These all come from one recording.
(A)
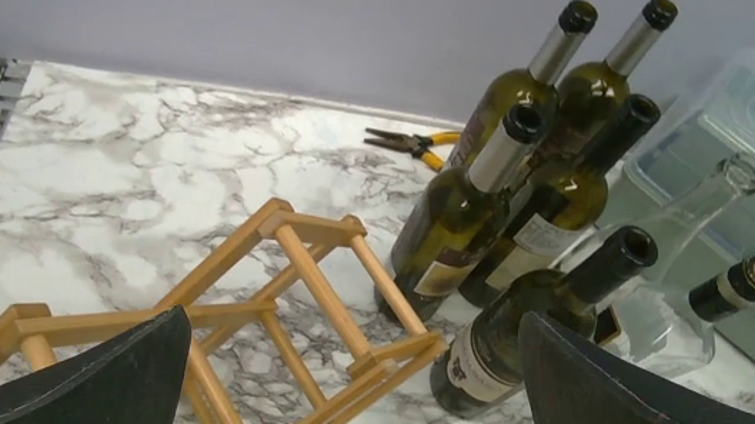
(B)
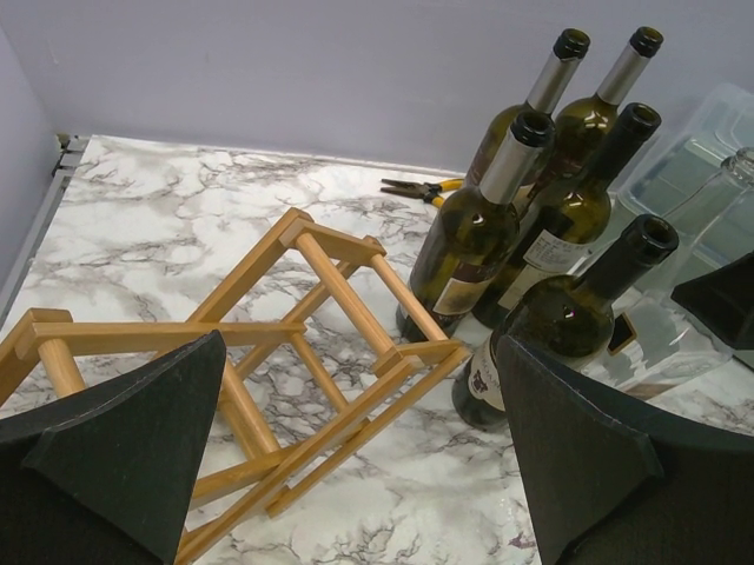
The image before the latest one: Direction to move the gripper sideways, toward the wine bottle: right.
